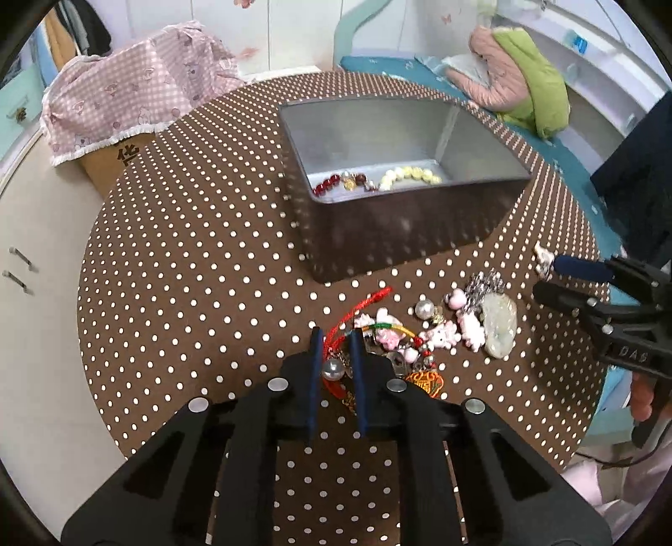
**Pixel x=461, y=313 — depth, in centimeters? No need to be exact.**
~14 cm

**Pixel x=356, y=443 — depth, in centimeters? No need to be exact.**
~11 cm

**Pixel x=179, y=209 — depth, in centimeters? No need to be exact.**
~18 cm

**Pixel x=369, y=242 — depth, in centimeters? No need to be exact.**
~13 cm

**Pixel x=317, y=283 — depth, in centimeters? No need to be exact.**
~15 cm

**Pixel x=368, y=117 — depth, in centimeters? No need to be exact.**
~16 cm

